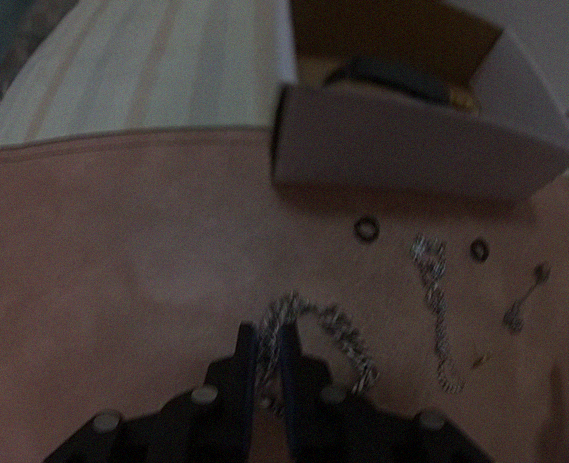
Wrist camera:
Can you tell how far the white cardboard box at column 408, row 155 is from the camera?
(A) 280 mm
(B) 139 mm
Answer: (B)
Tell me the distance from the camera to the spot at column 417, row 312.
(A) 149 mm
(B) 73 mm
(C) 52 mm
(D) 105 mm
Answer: (A)
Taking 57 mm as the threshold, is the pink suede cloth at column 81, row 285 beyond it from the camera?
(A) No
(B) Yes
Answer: (B)
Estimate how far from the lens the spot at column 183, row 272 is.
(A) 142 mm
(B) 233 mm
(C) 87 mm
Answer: (A)
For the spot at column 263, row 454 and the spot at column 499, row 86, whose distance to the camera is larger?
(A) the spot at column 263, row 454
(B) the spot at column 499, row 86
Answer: (B)
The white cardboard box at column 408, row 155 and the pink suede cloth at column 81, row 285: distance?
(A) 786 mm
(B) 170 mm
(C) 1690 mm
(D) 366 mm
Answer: (B)
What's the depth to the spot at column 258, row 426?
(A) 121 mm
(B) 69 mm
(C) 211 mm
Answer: (A)
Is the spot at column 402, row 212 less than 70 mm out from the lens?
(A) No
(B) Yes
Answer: (A)
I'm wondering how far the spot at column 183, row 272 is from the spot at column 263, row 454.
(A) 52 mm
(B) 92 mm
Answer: (B)
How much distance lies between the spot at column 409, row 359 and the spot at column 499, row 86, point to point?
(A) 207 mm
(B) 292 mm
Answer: (A)
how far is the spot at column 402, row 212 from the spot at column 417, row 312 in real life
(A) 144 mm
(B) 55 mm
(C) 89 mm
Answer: (B)
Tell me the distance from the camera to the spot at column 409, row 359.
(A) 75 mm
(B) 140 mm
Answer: (B)
